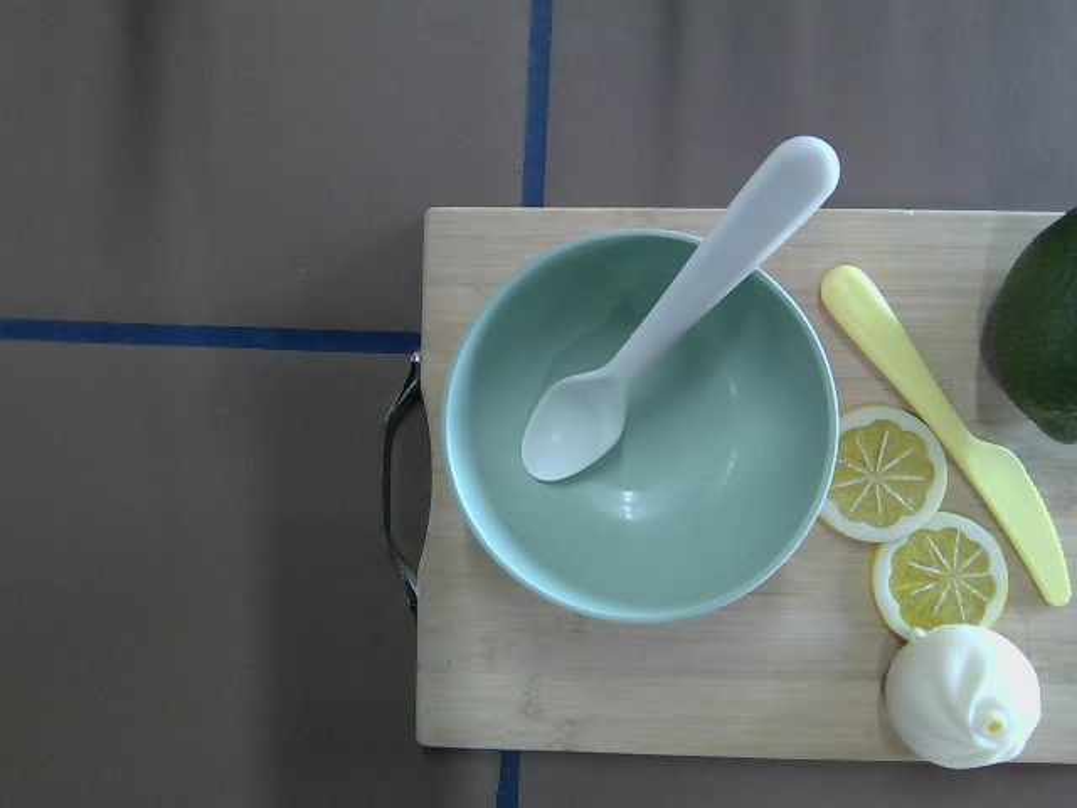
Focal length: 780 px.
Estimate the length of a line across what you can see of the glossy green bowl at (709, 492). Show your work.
Actual span ≈ 13.4 cm
Opposite edges: (641, 231), (641, 621)
Apparent span = 621 - 231 = 390 px
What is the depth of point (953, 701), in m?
0.31
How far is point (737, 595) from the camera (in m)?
0.26
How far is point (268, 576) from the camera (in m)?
0.36
